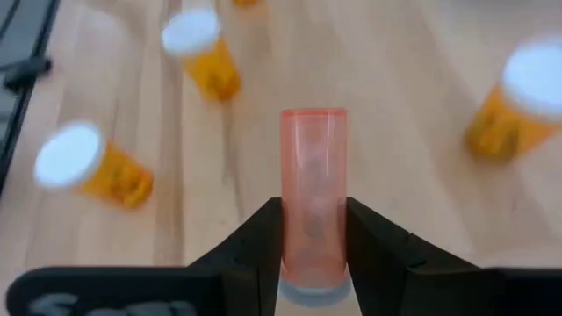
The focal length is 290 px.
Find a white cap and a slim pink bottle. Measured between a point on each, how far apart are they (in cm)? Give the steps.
White cap: pixel (73, 150), depth ≈ 18.0 cm
Slim pink bottle: pixel (314, 276), depth ≈ 8.9 cm
Offset in the image plane ≈ 15.0 cm
Depth offset = 18.0 − 8.9 = 9.1 cm
Total distance = √(offset in the image plane² + depth offset²) = √(15.0² + 9.1²) = 17.5 cm
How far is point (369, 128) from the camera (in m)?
0.219
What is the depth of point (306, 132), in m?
0.089
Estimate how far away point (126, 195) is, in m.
0.216
